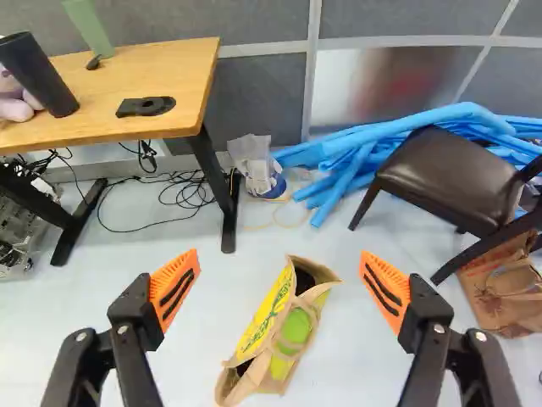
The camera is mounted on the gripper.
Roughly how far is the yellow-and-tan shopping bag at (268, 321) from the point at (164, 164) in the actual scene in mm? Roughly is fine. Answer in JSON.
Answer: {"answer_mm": 1184}
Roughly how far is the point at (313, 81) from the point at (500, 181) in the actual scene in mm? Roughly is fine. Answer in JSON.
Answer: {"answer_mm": 865}
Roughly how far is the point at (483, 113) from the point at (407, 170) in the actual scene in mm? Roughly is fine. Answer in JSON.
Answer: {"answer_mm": 592}
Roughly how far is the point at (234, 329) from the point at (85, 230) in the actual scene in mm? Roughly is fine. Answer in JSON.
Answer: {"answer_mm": 1049}
